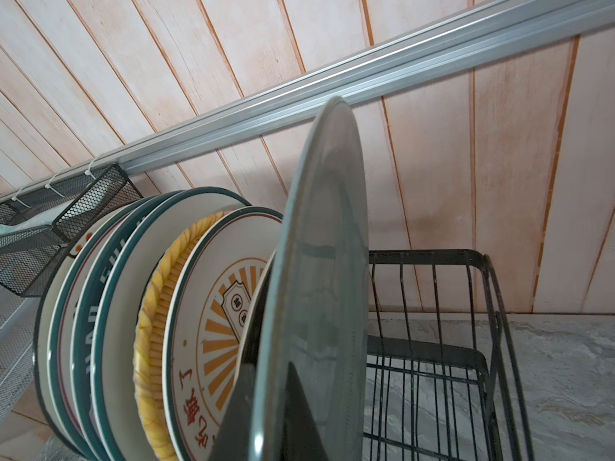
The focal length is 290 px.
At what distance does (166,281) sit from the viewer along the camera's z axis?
173 millimetres

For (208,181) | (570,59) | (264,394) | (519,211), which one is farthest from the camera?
(208,181)

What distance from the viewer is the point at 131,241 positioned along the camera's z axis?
6.24 inches

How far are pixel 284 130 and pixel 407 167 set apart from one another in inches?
5.76

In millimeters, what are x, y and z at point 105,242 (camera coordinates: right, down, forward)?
(-125, 7, 163)

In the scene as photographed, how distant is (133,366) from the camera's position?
0.151 meters

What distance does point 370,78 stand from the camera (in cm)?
24.4

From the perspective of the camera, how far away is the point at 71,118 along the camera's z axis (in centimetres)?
36.3

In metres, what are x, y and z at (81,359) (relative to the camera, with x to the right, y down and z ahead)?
(-0.120, 0.064, 0.140)

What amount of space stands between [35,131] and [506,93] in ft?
1.996

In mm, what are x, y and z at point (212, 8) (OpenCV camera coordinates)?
(-91, -200, 257)

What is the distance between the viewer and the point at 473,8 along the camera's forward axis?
224mm

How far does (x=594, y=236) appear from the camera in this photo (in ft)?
1.214

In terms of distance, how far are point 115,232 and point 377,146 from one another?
0.895 feet

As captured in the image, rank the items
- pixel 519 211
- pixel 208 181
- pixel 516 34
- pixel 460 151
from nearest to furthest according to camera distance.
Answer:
1. pixel 516 34
2. pixel 460 151
3. pixel 519 211
4. pixel 208 181

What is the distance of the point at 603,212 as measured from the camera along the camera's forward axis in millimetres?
348

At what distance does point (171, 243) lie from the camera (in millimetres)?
181

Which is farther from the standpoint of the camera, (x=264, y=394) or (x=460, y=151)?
(x=460, y=151)

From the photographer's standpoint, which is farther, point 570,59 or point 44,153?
point 44,153

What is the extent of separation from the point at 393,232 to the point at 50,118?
1.702 ft

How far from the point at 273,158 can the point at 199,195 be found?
6.90 inches

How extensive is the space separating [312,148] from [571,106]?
0.301 meters

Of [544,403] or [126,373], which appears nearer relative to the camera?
[126,373]
